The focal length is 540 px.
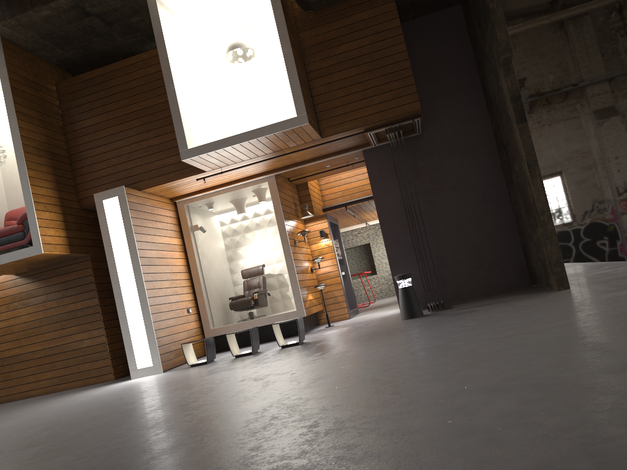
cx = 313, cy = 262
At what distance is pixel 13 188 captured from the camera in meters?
9.83

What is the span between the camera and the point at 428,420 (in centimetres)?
253

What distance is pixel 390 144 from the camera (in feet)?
28.9

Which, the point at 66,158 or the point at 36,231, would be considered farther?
the point at 66,158

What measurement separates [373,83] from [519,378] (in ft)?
21.2

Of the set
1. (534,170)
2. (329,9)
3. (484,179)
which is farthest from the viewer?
(484,179)

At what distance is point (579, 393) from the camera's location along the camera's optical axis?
241 centimetres

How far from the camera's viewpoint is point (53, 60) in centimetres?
961

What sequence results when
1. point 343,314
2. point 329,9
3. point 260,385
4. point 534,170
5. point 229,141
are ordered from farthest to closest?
point 343,314, point 329,9, point 229,141, point 534,170, point 260,385

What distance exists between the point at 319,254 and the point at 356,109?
3894 mm

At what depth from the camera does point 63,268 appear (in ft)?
31.3

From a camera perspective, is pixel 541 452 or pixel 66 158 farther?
pixel 66 158

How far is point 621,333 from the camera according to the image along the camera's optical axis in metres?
3.51

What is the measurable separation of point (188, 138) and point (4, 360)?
543 cm

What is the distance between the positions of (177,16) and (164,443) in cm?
773

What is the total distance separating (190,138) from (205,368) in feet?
11.4

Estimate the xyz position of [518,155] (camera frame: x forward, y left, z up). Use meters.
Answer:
(7.76, -2.93, 1.53)

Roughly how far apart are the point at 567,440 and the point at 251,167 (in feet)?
26.6

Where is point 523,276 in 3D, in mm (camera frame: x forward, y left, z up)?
(9255, -3589, -243)

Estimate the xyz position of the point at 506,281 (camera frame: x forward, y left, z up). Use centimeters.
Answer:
(932, -331, -33)

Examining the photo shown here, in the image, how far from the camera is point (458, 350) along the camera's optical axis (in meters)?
4.28

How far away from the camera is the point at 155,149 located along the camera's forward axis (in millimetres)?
9197

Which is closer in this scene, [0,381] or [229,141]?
[229,141]
